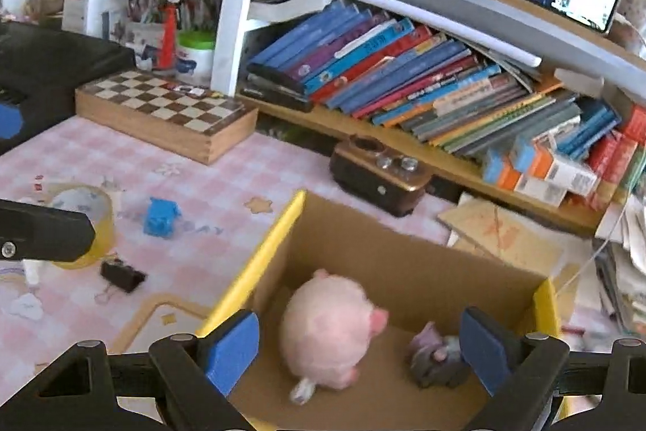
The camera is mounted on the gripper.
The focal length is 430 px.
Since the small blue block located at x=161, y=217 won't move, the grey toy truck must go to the left in the image to meet it.
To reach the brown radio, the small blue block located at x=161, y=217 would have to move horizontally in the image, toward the right.
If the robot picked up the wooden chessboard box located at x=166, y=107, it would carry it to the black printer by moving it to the left in the frame.
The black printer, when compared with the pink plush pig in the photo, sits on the left.
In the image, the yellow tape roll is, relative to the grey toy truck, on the left.
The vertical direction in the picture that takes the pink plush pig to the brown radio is up.
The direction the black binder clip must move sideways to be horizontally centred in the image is right.
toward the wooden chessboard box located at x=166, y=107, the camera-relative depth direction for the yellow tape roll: farther
